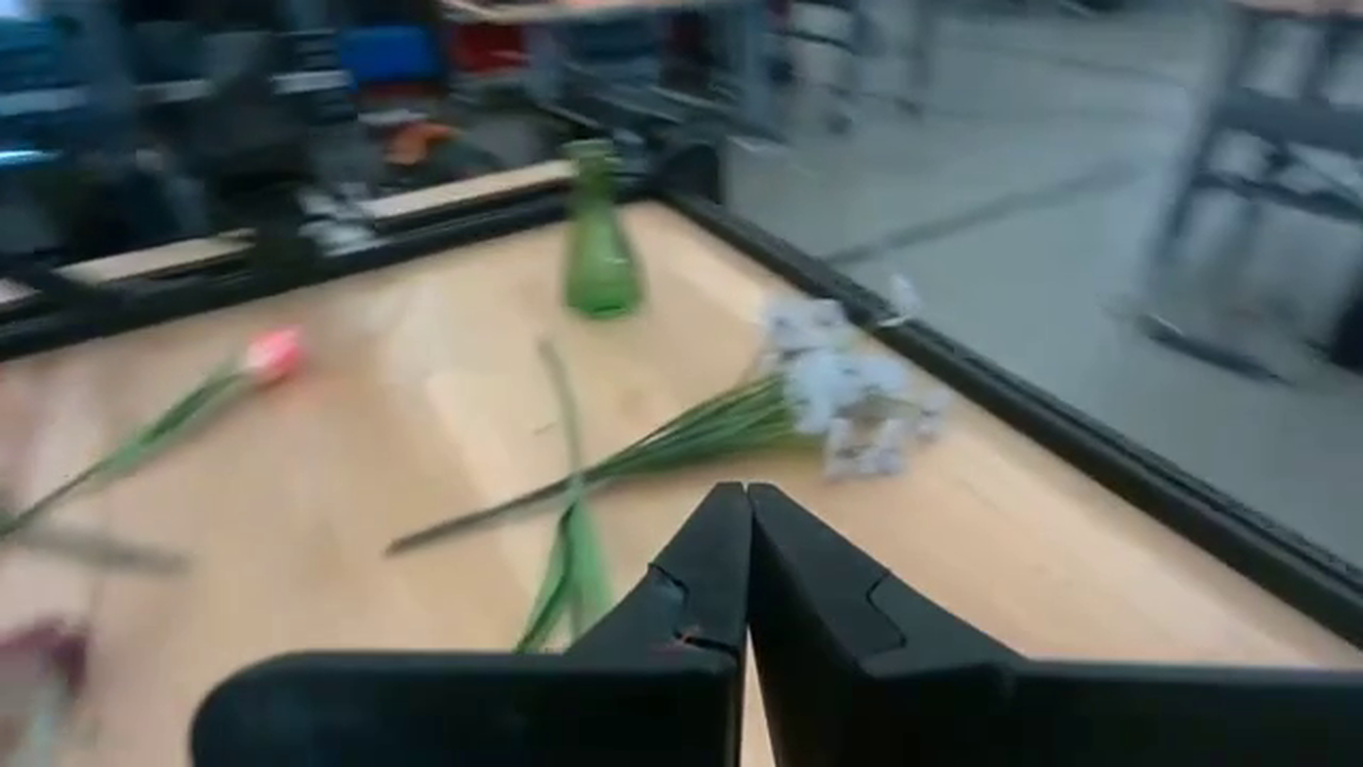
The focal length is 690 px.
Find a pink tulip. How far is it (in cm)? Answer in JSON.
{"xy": [271, 361], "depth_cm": 48.8}
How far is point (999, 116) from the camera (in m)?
3.837
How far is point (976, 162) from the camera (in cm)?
328.0
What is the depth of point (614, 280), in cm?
54.4
